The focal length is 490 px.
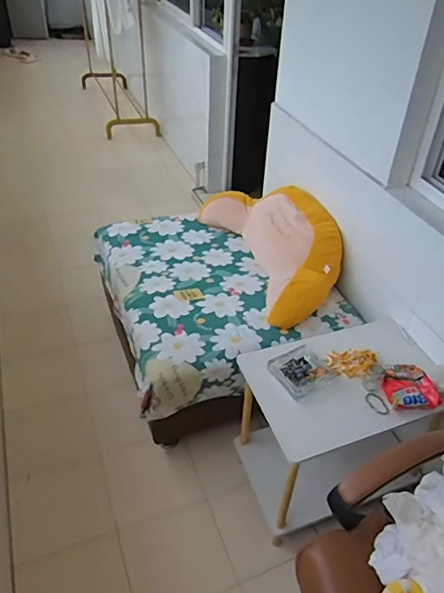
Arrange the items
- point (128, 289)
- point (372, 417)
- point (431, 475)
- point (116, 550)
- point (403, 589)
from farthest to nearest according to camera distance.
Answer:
point (128, 289)
point (116, 550)
point (372, 417)
point (431, 475)
point (403, 589)

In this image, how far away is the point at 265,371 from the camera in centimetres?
134.9

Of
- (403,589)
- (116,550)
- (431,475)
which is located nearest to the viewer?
(403,589)

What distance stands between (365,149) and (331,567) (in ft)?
4.05

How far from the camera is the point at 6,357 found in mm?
2022

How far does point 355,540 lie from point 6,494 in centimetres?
108.4

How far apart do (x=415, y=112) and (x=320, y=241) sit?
530 mm

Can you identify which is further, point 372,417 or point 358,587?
point 372,417

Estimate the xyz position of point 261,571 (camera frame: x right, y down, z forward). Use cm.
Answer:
(11.7, 80.3, 141.3)

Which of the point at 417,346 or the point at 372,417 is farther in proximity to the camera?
the point at 417,346

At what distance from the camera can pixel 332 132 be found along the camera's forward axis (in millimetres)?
1738

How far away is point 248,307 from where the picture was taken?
1703 mm

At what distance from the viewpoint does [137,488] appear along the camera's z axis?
5.462 ft

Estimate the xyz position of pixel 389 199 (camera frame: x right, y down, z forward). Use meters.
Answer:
(0.527, -0.304, 1.476)

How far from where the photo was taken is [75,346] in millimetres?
2130

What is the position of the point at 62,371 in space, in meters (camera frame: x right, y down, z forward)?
(-0.595, 0.284, 1.933)

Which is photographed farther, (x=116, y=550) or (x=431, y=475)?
(x=116, y=550)

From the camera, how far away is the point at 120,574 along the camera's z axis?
140.5cm

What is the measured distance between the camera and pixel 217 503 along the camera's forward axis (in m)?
1.54

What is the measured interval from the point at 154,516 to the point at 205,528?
0.542 ft

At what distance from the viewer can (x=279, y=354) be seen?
139.1 cm

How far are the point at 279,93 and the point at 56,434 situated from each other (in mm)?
1585

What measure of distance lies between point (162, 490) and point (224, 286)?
2.370ft
